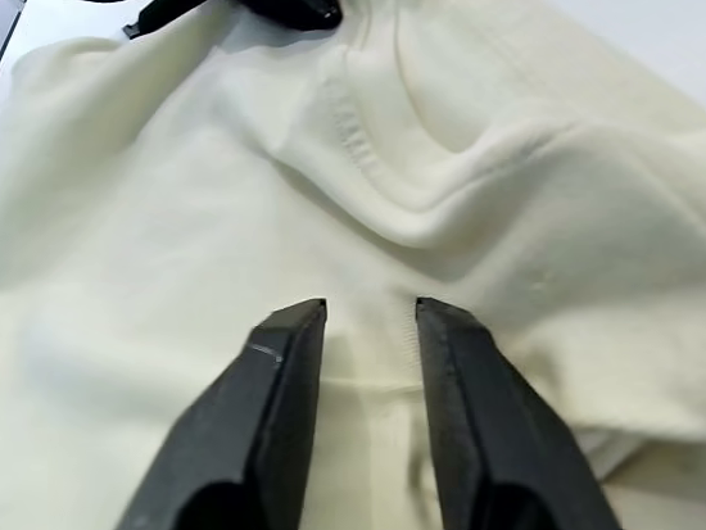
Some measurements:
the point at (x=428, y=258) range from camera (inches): 3.9
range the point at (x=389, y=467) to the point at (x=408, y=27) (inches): 5.5
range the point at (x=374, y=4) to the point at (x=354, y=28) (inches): 0.5
